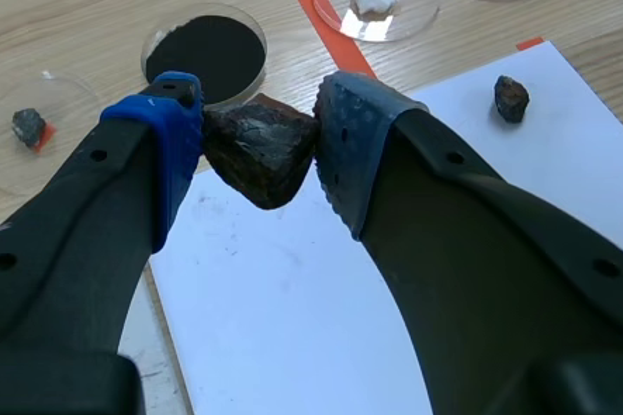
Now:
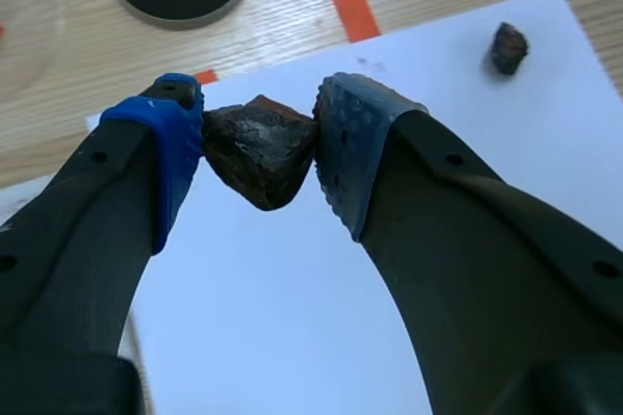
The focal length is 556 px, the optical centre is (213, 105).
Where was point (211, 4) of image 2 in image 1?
[234, 90]
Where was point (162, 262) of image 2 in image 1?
[208, 325]
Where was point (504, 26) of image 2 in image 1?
[502, 78]
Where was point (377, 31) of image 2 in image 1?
hidden
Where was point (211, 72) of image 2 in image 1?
hidden
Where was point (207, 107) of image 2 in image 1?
hidden
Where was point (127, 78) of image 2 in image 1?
hidden
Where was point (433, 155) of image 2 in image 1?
on the gripper
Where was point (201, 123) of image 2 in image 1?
on the gripper
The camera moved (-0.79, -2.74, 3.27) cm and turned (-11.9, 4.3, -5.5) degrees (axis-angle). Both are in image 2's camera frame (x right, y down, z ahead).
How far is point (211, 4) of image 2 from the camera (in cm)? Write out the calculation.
Match in image 1: (234, 90)
Lens distortion: small
With the camera's turn undone = (234, 90) rotated by (11.9, -4.3, 5.5) degrees = (199, -28)
Disparity in y = -28 - 4 = -32 px
Pixels from centre = -28 - 105 = -133 px
Depth = (focal length * move down - pixels from centre * move ahead) / disparity = (556 * (-2.74) - (-133) * 3.27) / (-32) = (-1523.44 - (-434.91)) / (-32) = -1088.53 / (-32) = 34.0 cm
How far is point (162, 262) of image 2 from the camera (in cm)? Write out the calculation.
Match in image 1: (208, 325)
Lens distortion: small
With the camera's turn undone = (208, 325) rotated by (11.9, -4.3, 5.5) degrees = (153, 197)
Disparity in y = 197 - 262 = -65 px
Pixels from centre = 197 - 105 = 92 px
Depth = (focal length * move down - pixels from centre * move ahead) / disparity = (556 * (-2.74) - 92 * 3.27) / (-65) = (-1523.44 - 300.84) / (-65) = -1824.28 / (-65) = 28.1 cm
